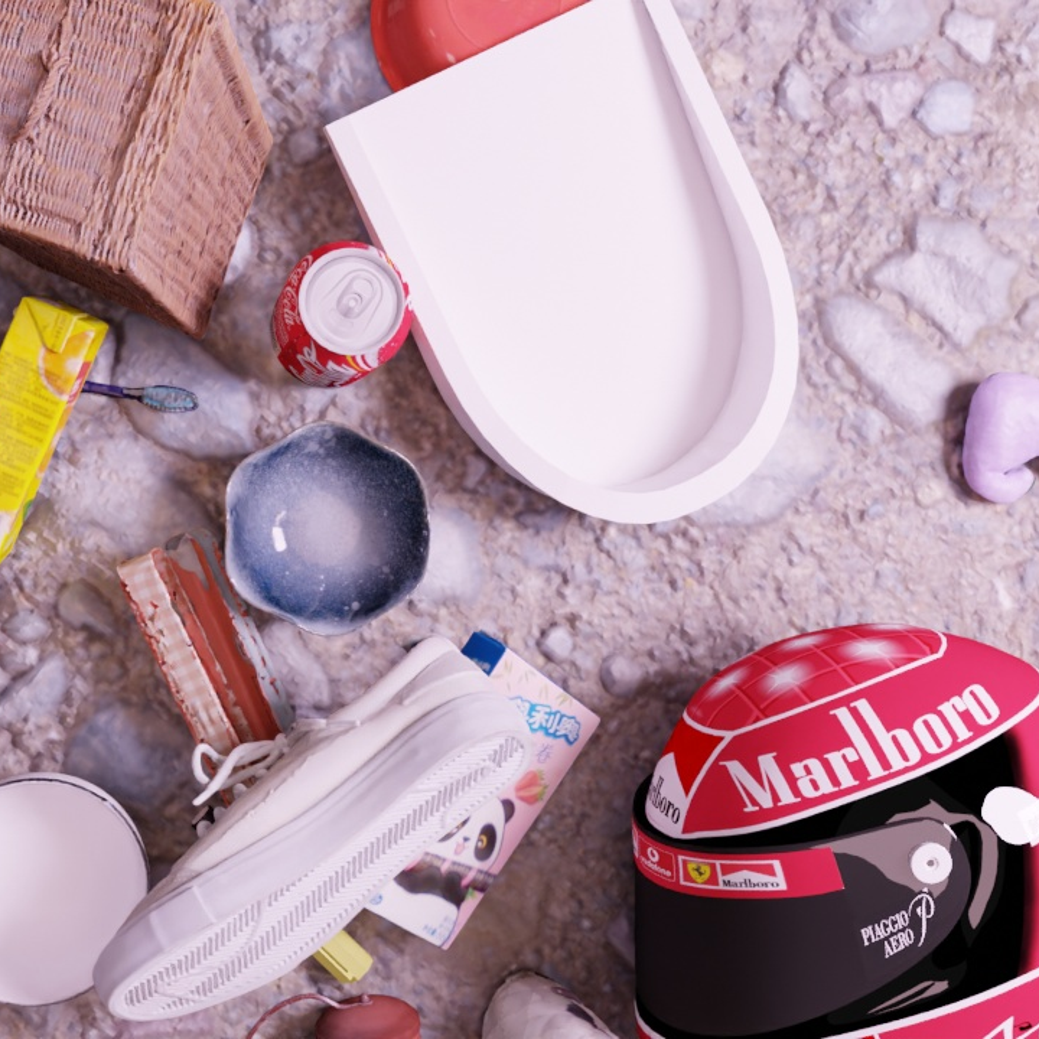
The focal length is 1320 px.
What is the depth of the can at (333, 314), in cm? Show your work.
Edge pixels: (341, 240), (341, 387)
Physical span parallel to the image plane ≈ 7.4 cm
Span in the image = 387 − 240 = 147 px
Depth = focal length × physical span ÷ span in the image = 1320 × 7.4 ÷ 147 = 66.4 cm
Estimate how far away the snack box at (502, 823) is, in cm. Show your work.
Edge pixels: (536, 669), (375, 914)
Physical span parallel to the image plane ≈ 15.6 cm
Span in the image = √((536 − 375)² + (914 − 669)²) = 293 px
Depth = focal length × physical span ÷ span in the image = 1320 × 15.6 ÷ 293 = 70.3 cm
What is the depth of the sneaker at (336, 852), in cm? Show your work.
Edge pixels: (96, 992), (478, 668)
Physical span parallel to the image plane ≈ 24.6 cm
Span in the image = √((478 − 96)² + (992 − 668)²) = 501 px
Depth = focal length × physical span ÷ span in the image = 1320 × 24.6 ÷ 501 = 64.8 cm
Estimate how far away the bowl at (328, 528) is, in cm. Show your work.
Edge pixels: (326, 421), (326, 636)
Physical span parallel to the image plane ≈ 11.4 cm
Span in the image = 636 − 421 = 215 px
Depth = focal length × physical span ÷ span in the image = 1320 × 11.4 ÷ 215 = 70.0 cm
